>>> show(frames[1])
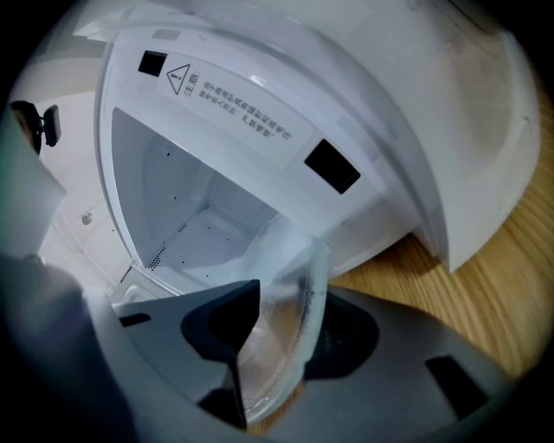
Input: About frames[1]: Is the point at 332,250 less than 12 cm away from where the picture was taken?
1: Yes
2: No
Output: 1
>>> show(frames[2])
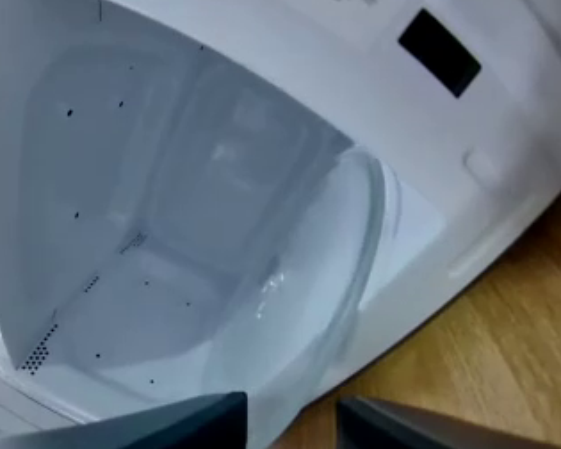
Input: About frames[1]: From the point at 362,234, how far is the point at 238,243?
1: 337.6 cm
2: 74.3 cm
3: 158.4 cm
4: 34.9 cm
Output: 4
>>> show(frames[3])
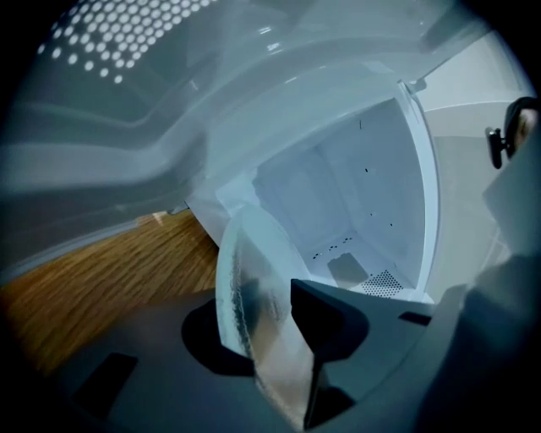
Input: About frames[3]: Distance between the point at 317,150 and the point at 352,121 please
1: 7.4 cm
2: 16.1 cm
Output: 2
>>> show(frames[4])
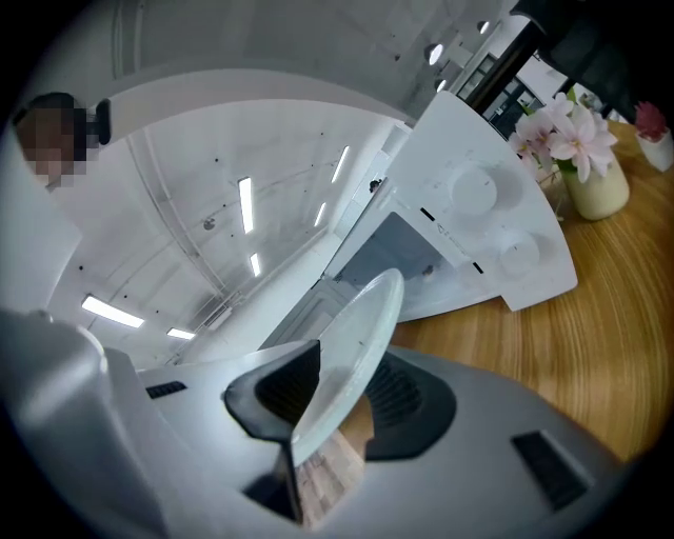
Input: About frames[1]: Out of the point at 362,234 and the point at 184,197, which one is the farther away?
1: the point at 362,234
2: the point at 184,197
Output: 2
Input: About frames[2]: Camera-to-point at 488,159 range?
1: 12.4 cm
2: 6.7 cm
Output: 2
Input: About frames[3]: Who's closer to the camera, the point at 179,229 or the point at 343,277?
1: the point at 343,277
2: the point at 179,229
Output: 2
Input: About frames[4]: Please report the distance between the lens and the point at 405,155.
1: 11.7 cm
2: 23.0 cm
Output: 1
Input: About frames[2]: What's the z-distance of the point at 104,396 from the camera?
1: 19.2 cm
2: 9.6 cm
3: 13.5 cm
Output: 1
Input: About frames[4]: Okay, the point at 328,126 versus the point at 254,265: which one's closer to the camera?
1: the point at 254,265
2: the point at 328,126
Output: 2
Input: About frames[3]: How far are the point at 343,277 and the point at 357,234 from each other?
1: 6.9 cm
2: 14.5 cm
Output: 2
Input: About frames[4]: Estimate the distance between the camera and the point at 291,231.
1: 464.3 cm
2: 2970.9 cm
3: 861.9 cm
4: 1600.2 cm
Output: 1
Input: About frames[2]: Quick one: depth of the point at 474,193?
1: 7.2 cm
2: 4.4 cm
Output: 1
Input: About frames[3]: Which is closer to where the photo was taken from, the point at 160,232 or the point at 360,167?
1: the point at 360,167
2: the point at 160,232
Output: 2
